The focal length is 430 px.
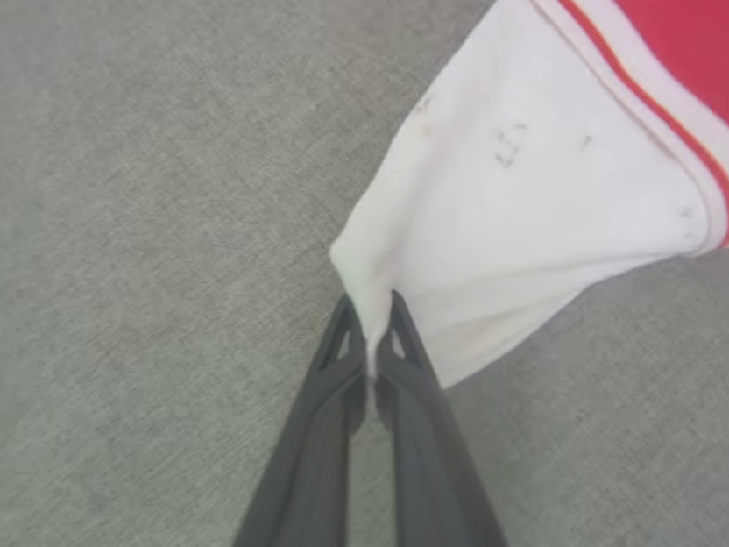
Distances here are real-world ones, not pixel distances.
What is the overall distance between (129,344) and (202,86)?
0.098m

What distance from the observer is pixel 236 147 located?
15.8 centimetres

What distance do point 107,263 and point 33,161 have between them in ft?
0.182

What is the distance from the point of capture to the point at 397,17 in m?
0.160

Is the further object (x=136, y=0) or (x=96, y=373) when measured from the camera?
(x=136, y=0)

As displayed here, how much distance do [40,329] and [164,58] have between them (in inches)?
4.36

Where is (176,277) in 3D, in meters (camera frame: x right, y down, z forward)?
(-0.065, 0.001, 0.151)

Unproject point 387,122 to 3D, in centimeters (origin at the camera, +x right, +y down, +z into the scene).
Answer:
(0.8, -5.4, 15.3)

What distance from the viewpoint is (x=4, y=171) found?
0.555 feet

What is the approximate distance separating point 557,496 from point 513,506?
14 millimetres

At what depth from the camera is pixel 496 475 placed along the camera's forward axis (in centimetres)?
13.2

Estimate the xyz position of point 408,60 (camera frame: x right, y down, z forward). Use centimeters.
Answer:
(1.6, -7.8, 15.6)

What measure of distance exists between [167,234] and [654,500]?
7.24 inches

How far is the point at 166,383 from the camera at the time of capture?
0.477 feet

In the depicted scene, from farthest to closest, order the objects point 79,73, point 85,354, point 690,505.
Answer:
point 79,73 > point 85,354 > point 690,505

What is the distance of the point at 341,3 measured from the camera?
164 mm

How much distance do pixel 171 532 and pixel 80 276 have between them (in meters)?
0.092

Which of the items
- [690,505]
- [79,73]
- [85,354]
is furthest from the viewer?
[79,73]

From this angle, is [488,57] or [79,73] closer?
[488,57]

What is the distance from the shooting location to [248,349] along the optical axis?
0.144m

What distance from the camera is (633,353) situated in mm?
134

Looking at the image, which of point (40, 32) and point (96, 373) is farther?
point (40, 32)

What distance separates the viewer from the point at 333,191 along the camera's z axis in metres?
0.150
